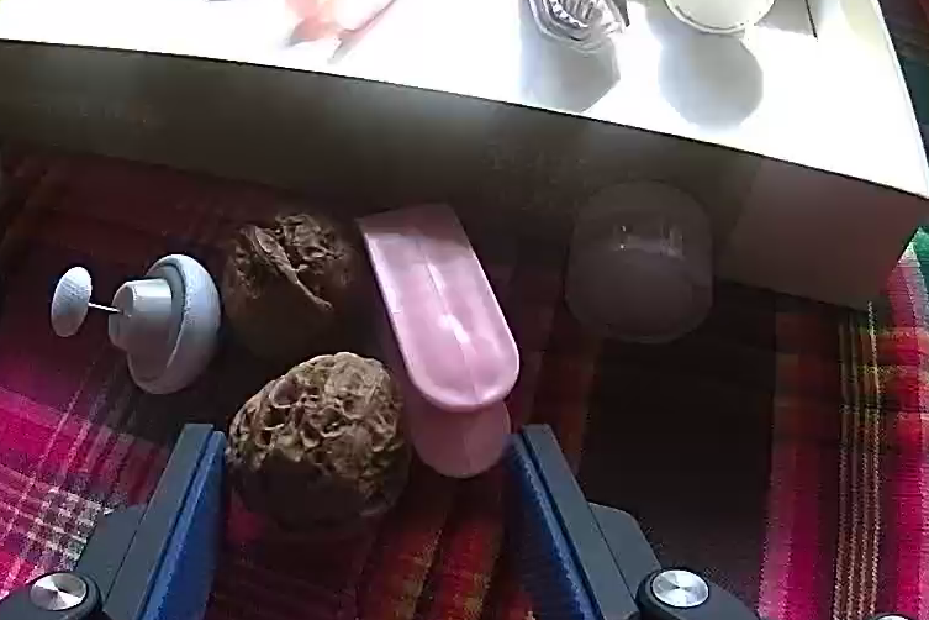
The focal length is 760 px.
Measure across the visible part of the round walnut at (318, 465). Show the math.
True size ~ 2.6 cm
Opposite edges: (305, 362), (327, 527)
Size in the image = sqrt((327 - 305)**2 + (527 - 362)**2) = 166 px
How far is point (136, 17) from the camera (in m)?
0.226
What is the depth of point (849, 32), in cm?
16.4
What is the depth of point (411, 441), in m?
0.117
